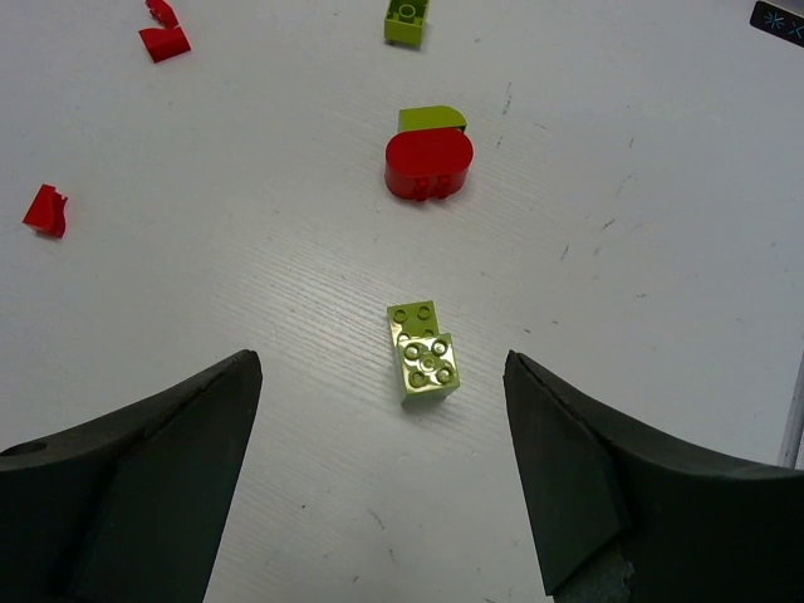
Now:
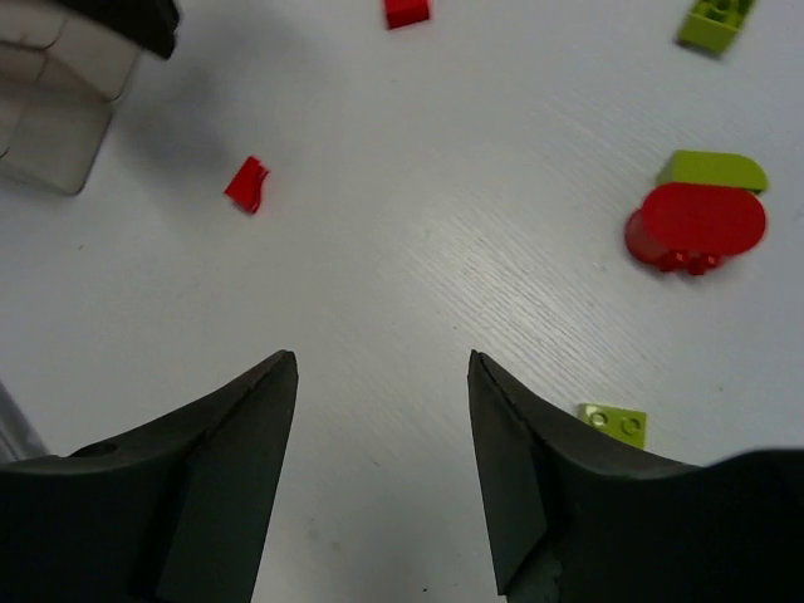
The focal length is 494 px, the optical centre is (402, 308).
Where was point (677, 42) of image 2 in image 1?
[387, 42]
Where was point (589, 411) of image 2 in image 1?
[392, 311]
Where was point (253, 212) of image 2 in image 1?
[59, 237]
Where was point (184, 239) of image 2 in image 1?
out of view
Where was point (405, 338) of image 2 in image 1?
[231, 305]
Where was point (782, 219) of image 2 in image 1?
[486, 148]
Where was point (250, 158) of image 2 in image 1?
[44, 186]
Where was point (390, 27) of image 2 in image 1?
[155, 60]
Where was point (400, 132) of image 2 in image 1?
[185, 142]
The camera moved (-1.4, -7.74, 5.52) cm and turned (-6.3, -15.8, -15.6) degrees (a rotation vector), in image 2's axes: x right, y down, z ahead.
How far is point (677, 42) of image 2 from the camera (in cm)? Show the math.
Match in image 1: (387, 42)
Lens distortion: small
With the camera's turn undone = (387, 42) rotated by (6.3, 15.8, 15.6) degrees = (619, -23)
Parallax in y = -23 - 42 = -65 px
Pixels from centre = -23 - 308 = -331 px
Depth = (focal length · move down - pixels from centre · move ahead) / parallax = (494 · (-7.74) - (-331) · 5.52) / (-65) = (-3823.56 - (-1827.12)) / (-65) = -1996.44 / (-65) = 30.7 cm
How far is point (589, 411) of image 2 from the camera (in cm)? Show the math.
Match in image 1: (392, 311)
Lens distortion: small
With the camera's turn undone = (392, 311) rotated by (6.3, 15.8, 15.6) degrees = (537, 272)
Parallax in y = 272 - 411 = -139 px
Pixels from centre = 272 - 308 = -36 px
Depth = (focal length · move down - pixels from centre · move ahead) / parallax = (494 · (-7.74) - (-36) · 5.52) / (-139) = (-3823.56 - (-198.72)) / (-139) = -3624.84 / (-139) = 26.1 cm
